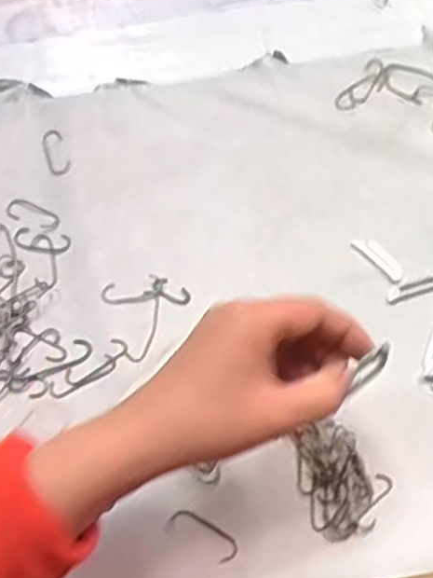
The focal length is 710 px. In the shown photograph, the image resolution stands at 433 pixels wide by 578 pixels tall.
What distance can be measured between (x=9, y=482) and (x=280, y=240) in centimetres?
24.9

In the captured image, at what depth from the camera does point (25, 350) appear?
1.542ft

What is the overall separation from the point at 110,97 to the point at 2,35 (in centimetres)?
11.6

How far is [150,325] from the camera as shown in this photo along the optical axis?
0.474m

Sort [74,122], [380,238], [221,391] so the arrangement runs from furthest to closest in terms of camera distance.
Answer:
[74,122] > [380,238] > [221,391]

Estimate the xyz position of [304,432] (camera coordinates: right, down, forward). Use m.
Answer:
(0.054, 0.087, 0.439)

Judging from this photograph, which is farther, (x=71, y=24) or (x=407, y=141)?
(x=71, y=24)

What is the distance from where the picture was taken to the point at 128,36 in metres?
0.579

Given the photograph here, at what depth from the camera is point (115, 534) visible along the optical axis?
42.1 cm

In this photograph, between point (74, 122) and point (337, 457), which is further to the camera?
point (74, 122)

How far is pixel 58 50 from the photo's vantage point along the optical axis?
22.83 inches

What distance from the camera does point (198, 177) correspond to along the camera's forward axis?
1.693 ft

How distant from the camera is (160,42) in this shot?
57.2 centimetres

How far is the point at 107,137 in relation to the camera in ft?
1.773

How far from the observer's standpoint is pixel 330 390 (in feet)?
1.132

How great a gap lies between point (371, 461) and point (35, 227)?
0.276 meters

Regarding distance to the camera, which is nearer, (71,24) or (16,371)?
(16,371)

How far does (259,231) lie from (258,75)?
14.2 centimetres

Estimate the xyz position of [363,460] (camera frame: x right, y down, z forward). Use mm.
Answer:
(88, 102, 429)

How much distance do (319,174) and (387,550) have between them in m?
0.253

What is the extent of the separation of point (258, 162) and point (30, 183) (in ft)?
0.554

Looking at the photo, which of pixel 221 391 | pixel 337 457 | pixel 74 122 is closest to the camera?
pixel 221 391

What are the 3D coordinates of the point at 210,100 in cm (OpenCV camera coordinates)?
(-0.4, -14.5, 54.5)
